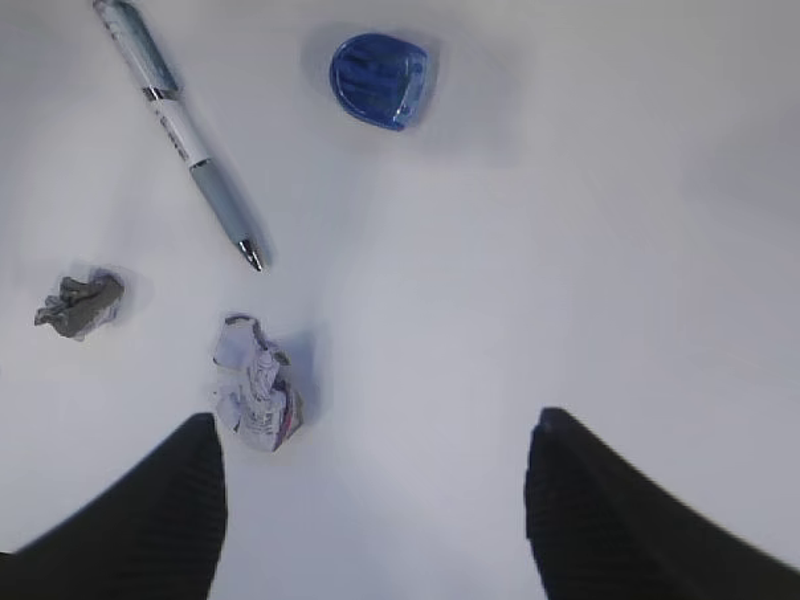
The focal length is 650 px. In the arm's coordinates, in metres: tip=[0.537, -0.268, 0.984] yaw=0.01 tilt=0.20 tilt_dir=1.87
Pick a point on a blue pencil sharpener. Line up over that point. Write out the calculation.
Blue pencil sharpener: at (378, 72)
Spot straight below the gripper: (388, 252)
Gap right in the image ≈ -0.004 m
Gap up in the image ≈ 0.080 m
Image right, in the arm's axes = (cos(yaw), sin(yaw)) = (cos(0.01), sin(0.01)) = (1.000, 0.010)
Image up, in the arm's axes = (-sin(yaw), cos(yaw)) = (-0.010, 1.000)
Move = gap right * image right + gap up * image up = -0.004 * (1.000, 0.010) + 0.080 * (-0.010, 1.000) = (-0.005, 0.080) m
Goal = tip + move = (0.537, -0.268) + (-0.005, 0.080) = (0.532, -0.188) m
Length of the move = sqrt((-0.005)^2 + 0.080^2) = 0.080 m
Lined up before moving (within 0.02 m)? 0.080 >= 0.02, so no
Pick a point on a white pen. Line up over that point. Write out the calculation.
White pen: at (125, 23)
Spot straight below the gripper: (388, 252)
Gap right in the image ≈ -0.117 m
Gap up in the image ≈ 0.101 m
Image right, in the arm's axes = (cos(yaw), sin(yaw)) = (cos(0.01), sin(0.01)) = (1.000, 0.010)
Image up, in the arm's axes = (-sin(yaw), cos(yaw)) = (-0.010, 1.000)
Move = gap right * image right + gap up * image up = -0.117 * (1.000, 0.010) + 0.101 * (-0.010, 1.000) = (-0.118, 0.100) m
Goal = tip + move = (0.537, -0.268) + (-0.118, 0.100) = (0.419, -0.168) m
Length of the move = sqrt((-0.118)^2 + 0.100^2) = 0.155 m
Lined up before moving (within 0.02 m)? 0.155 >= 0.02, so no
